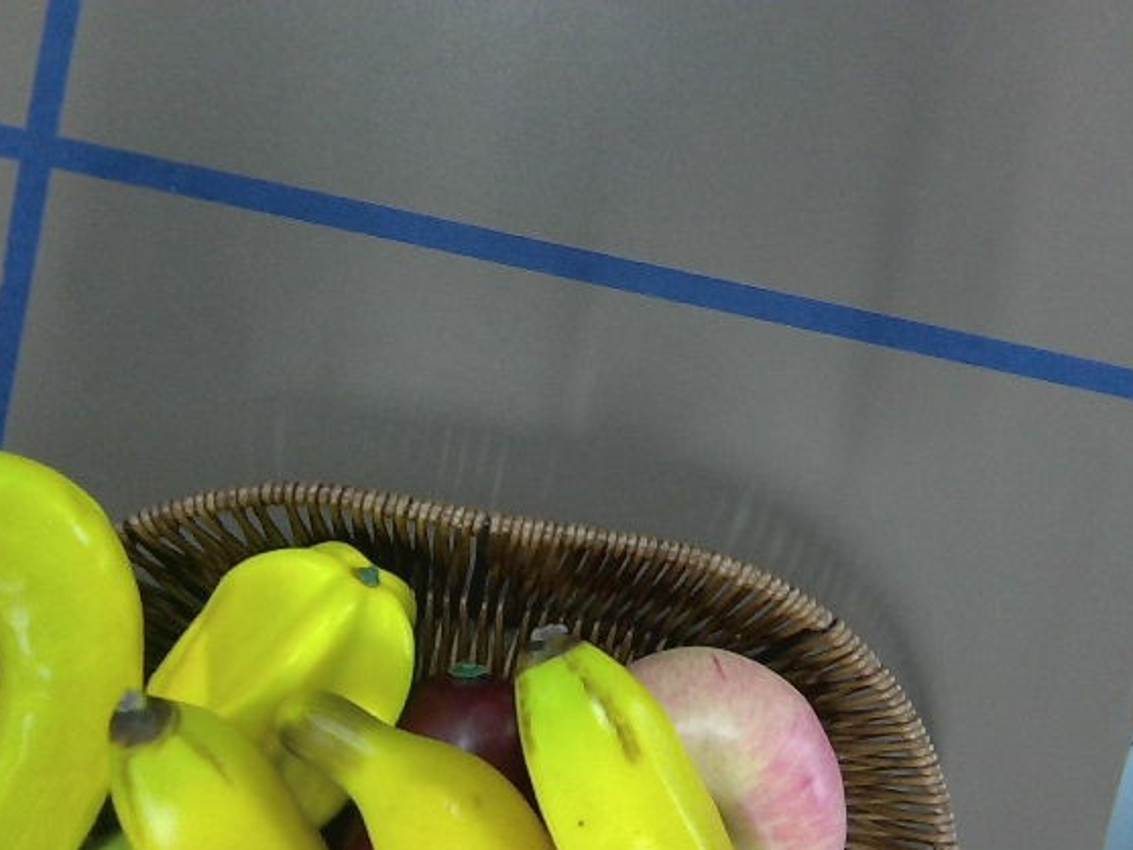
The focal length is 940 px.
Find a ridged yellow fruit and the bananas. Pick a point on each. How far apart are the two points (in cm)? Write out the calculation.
Ridged yellow fruit: pixel (297, 621), depth ≈ 24.7 cm
Bananas: pixel (621, 816), depth ≈ 20.8 cm
Offset across the image ≈ 9.1 cm
Depth offset = 24.7 − 20.8 = 3.9 cm
Distance = √(offset across the image² + depth offset²) = √(9.1² + 3.9²) = 9.9 cm
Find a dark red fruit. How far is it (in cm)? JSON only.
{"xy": [460, 712], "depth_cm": 26.6}
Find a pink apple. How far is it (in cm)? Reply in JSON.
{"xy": [773, 781], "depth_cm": 24.2}
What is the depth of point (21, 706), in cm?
24.0
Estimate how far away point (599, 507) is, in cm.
31.5
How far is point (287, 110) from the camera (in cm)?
30.0
